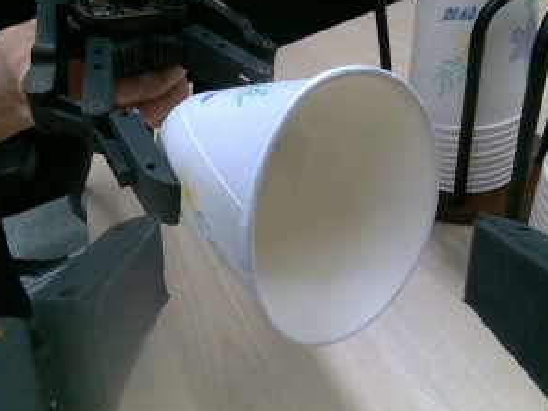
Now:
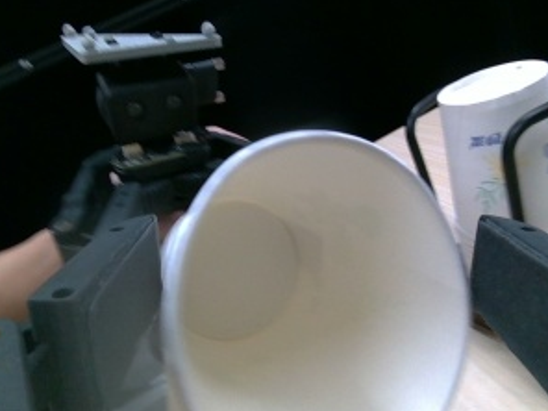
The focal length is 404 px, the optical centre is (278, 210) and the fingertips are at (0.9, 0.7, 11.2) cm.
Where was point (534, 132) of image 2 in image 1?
[507, 11]
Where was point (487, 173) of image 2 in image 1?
[452, 52]
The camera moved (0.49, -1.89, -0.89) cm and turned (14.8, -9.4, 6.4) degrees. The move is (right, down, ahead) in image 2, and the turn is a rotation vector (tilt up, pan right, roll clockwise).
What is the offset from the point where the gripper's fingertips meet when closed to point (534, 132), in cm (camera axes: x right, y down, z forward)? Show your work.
In image 1: (507, 11)
Lens distortion: small
Corrected for the turn = (507, 11) rotated by (-14.8, 9.4, -6.4) degrees = (556, 88)
Parallax in y = 88 − 132 = -44 px
Pixels from centre = 88 − 210 = -122 px
Depth = (focal length × move down − pixels from centre × move ahead) ÷ parallax = (404 × (-1.89) − (-122) × (-0.89)) ÷ (-44) = (-763.56 − 108.58) ÷ (-44) = -872.14 ÷ (-44) = 19.8 cm
Right of the camera = (x − centre x) × depth ÷ focal length = (534 − 278) × 19.8 ÷ 404 = 12.5 cm
Down from the camera = (y − centre y) × depth ÷ focal length = (132 − 210) × 19.8 ÷ 404 = -3.8 cm
Offset = (right, down, depth) − fingertips = (12.5, -3.8, 19.8) − (0.9, 0.7, 11.2) = (11.6, -4.5, 8.6) cm
Would the fingertips close on that exact spot? no
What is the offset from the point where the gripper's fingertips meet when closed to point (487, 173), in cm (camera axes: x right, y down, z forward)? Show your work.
In image 1: (452, 52)
Lens distortion: small
Corrected for the turn = (452, 52) rotated by (-14.8, 9.4, -6.4) degrees = (507, 134)
Parallax in y = 134 − 173 = -39 px
Pixels from centre = 134 − 210 = -76 px
Depth = (focal length × move down − pixels from centre × move ahead) ÷ parallax = (404 × (-1.89) − (-76) × (-0.89)) ÷ (-39) = (-763.56 − 67.64) ÷ (-39) = -831.2 ÷ (-39) = 21.3 cm
Right of the camera = (x − centre x) × depth ÷ focal length = (487 − 278) × 21.3 ÷ 404 = 11.0 cm
Down from the camera = (y − centre y) × depth ÷ focal length = (173 − 210) × 21.3 ÷ 404 = -2.0 cm
Offset = (right, down, depth) − fingertips = (11.0, -2.0, 21.3) − (0.9, 0.7, 11.2) = (10.1, -2.7, 10.1) cm
Would the fingertips close on that exact spot? no
